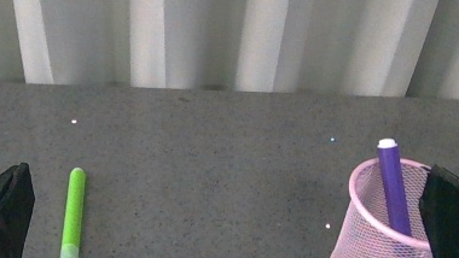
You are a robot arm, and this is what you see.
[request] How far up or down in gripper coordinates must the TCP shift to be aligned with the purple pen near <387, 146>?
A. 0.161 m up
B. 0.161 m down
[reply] B
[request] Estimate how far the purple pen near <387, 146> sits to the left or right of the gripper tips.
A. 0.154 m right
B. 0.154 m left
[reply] A
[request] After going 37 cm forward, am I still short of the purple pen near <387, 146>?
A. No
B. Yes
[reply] A
